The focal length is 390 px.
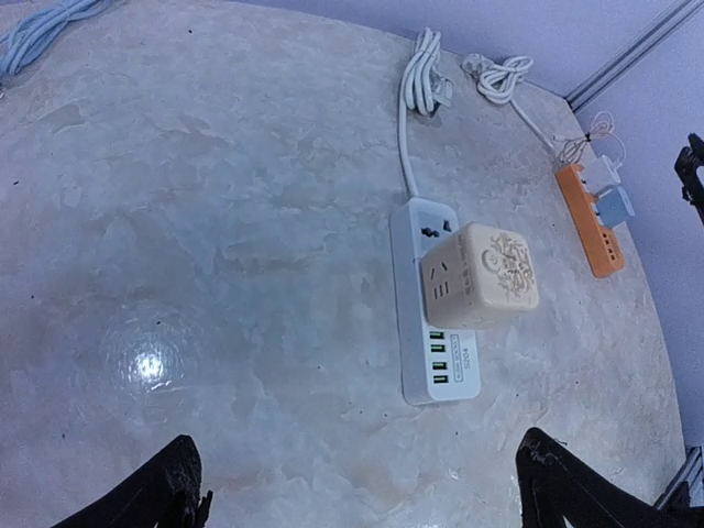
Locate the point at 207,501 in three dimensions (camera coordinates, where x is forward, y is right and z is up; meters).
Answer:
(0.191, -0.087, -0.141)

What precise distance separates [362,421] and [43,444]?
210 mm

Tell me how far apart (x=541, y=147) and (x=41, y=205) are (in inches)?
23.22

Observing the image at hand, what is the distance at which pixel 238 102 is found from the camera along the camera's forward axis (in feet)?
1.016

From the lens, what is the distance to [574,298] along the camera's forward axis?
1.321ft

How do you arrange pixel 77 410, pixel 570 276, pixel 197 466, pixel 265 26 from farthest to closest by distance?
pixel 570 276 > pixel 265 26 > pixel 77 410 > pixel 197 466

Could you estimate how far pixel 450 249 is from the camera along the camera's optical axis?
0.802ft

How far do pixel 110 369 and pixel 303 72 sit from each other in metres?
0.317

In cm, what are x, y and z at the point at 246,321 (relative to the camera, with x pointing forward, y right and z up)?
(24.6, -6.9, -3.7)

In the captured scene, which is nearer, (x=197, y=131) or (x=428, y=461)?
(x=428, y=461)

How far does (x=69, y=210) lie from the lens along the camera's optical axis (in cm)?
21.8

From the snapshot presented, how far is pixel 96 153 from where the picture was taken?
0.240m

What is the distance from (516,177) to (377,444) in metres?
0.350

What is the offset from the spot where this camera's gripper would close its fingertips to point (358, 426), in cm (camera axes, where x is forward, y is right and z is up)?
(15.5, 0.2, -5.9)

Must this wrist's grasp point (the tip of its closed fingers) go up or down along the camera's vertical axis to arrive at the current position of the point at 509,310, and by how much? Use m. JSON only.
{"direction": "up", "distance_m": 0.022}

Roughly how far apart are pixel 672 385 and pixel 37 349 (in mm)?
780

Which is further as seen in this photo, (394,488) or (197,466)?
(394,488)

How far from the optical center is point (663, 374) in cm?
45.6

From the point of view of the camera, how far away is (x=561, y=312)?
15.08 inches

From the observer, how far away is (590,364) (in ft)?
1.231

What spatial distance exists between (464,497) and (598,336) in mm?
273

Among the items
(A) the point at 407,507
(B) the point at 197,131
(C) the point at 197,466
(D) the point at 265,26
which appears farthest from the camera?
(D) the point at 265,26

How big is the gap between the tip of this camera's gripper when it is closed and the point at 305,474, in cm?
15.5

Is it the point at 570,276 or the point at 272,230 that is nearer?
the point at 272,230

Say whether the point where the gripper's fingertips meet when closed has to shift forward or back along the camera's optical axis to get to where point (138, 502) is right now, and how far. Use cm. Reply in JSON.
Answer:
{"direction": "back", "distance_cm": 3.3}

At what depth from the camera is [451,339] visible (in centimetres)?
26.9

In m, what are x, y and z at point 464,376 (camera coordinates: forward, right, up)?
(0.261, 0.079, -0.080)
